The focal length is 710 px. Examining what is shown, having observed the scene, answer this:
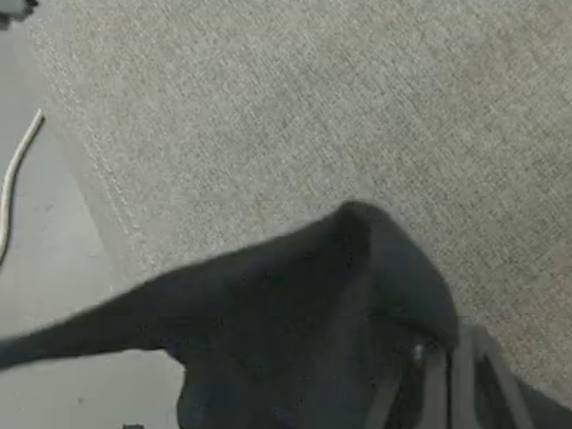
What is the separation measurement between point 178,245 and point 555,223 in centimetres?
12.0

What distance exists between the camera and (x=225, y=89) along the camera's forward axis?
25.4cm

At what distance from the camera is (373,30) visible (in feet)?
0.76

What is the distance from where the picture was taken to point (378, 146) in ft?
0.70

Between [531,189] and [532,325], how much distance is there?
3.8 cm

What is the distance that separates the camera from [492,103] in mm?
200

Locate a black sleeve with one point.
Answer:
[280,346]

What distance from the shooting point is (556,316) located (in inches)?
6.58

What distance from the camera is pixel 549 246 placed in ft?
0.57

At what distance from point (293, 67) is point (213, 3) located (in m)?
0.05

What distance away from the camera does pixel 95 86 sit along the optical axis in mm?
289

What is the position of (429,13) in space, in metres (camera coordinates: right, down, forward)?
(0.045, -0.064, 0.224)

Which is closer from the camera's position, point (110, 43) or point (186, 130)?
point (186, 130)

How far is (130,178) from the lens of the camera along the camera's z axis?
26.1 centimetres

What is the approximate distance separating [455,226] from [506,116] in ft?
0.12

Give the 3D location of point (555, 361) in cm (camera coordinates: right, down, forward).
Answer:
(6.5, 3.6, 16.3)
